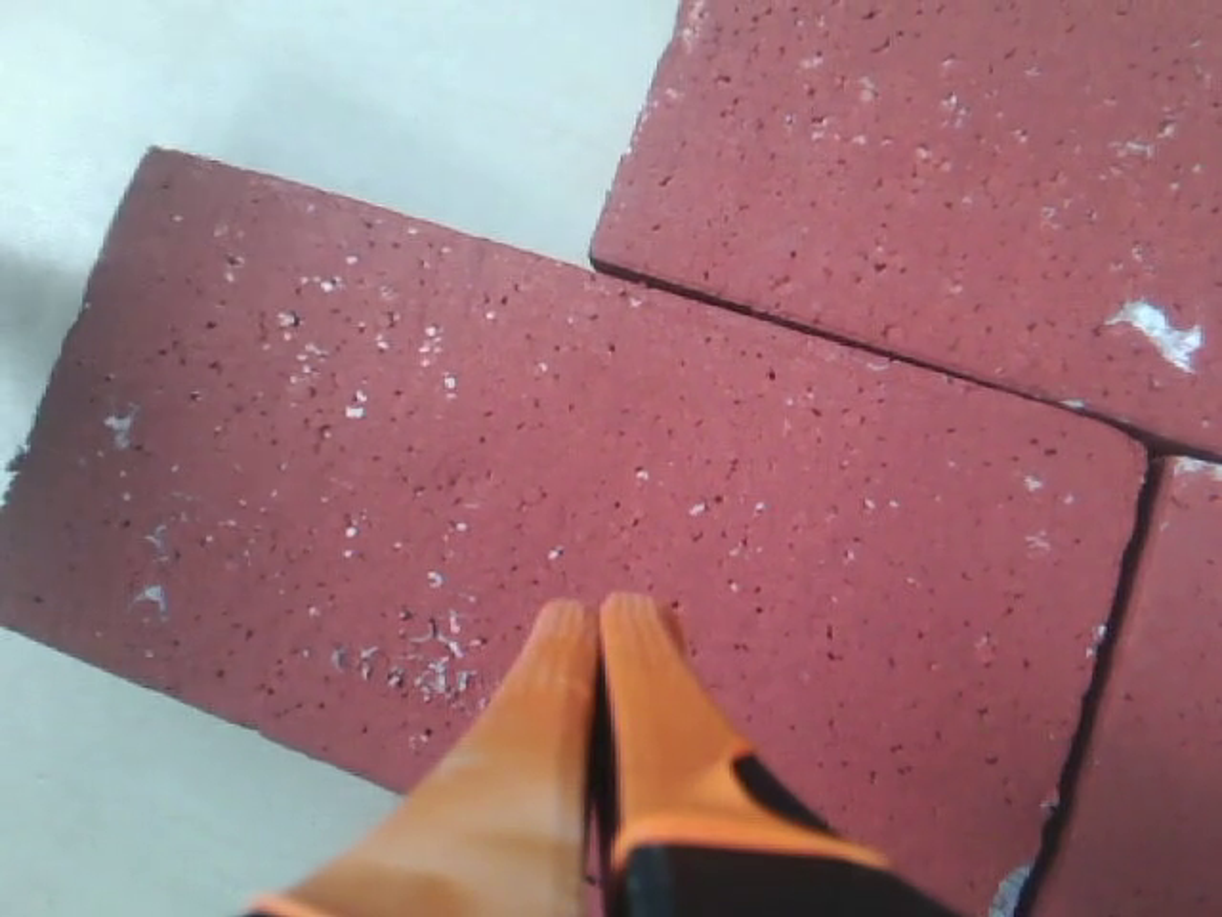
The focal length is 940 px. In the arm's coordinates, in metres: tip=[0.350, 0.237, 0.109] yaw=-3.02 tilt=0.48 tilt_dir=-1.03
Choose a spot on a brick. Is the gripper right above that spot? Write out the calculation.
Brick: at (346, 430)
Going straight down, the gripper lands at: (674, 604)
Gap right in the picture ~ -0.074 m
Gap up in the picture ~ 0.035 m
Picture right, in the arm's axes = (cos(yaw), sin(yaw)) = (cos(-3.02), sin(-3.02)) = (-0.993, -0.121)
Picture up, in the arm's axes = (-sin(yaw), cos(yaw)) = (0.121, -0.993)
Move = gap right * picture right + gap up * picture up = -0.074 * (-0.993, -0.121) + 0.035 * (0.121, -0.993) = (0.078, -0.026) m
Target = tip + move = (0.350, 0.237) + (0.078, -0.026) = (0.428, 0.211) m
Distance to move = sqrt(0.078**2 + (-0.026)**2) = 0.082 m
Lined up (within 0.02 m)? 0.082 >= 0.02, so no
